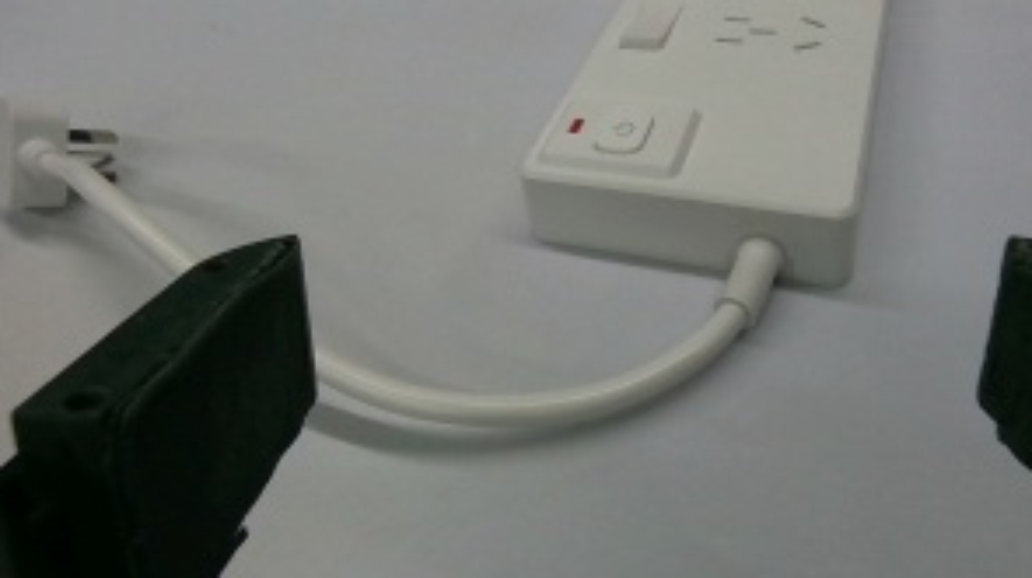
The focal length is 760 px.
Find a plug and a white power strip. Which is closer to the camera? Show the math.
Plug: pixel (19, 120), depth ≈ 23.9 cm
White power strip: pixel (697, 155), depth ≈ 19.5 cm
Depths: 19.5 < 23.9
Closer: white power strip
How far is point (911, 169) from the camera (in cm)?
21.6
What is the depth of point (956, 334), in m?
0.17
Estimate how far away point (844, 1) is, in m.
0.24
